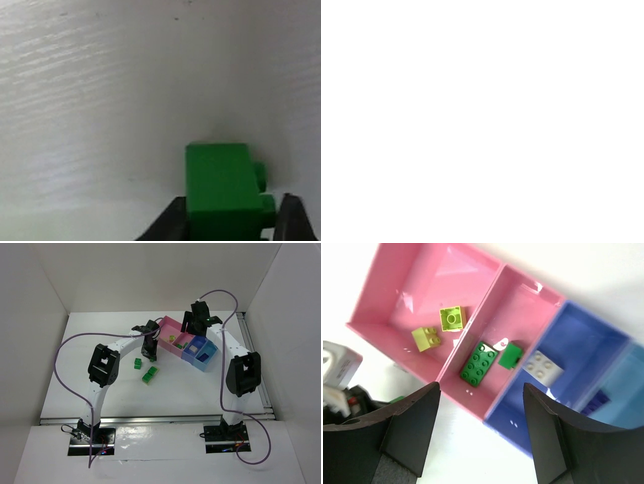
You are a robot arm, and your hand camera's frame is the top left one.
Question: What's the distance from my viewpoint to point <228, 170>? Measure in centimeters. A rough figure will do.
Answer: 13 cm.

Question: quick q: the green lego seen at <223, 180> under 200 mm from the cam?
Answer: Yes.

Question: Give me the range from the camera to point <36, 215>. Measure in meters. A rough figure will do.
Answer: 0.16 m.

